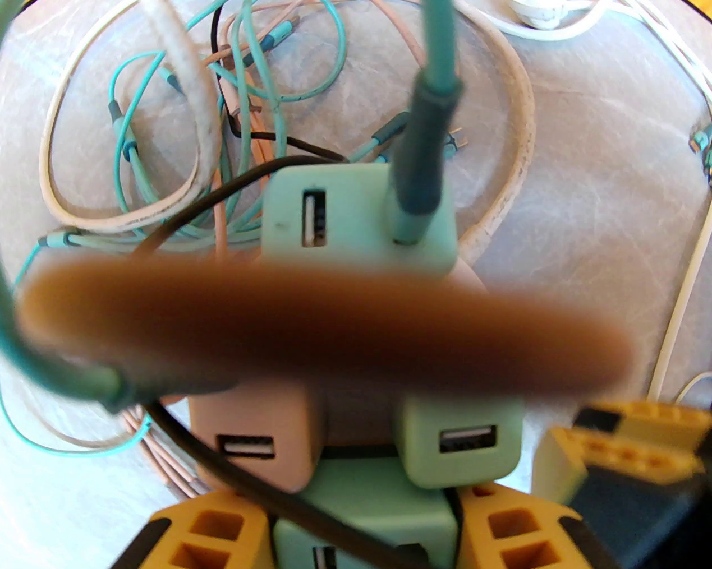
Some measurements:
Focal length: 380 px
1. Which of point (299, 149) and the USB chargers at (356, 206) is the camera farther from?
point (299, 149)
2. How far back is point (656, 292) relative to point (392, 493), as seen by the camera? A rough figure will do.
roughly 7 centimeters
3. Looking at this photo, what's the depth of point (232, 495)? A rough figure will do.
roughly 7 centimeters
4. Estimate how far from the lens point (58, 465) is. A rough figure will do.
roughly 15 centimeters
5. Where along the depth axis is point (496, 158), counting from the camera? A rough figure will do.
roughly 15 centimeters
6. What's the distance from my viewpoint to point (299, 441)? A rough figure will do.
roughly 7 centimeters
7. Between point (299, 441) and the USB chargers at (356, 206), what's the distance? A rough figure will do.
roughly 5 centimeters
